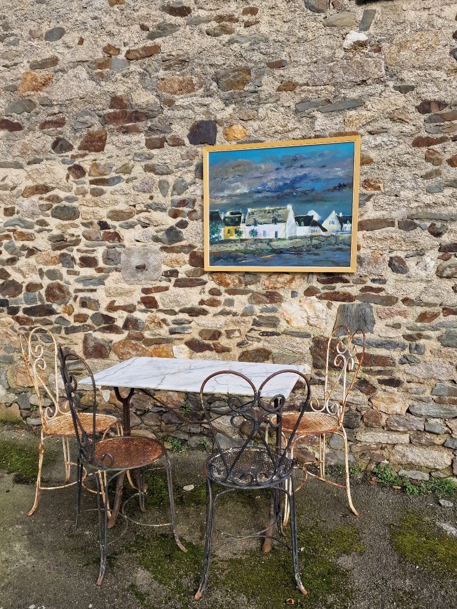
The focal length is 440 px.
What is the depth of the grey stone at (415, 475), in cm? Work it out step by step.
Edge pixels: (397, 472), (429, 477)
Actual span ~ 19.2 cm
Apparent span = sqrt((429 - 397)**2 + (477 - 472)**2) = 32 px
Distance = focal length * actual span / apparent span = 440 * 19.2 / 32 = 264.0 cm
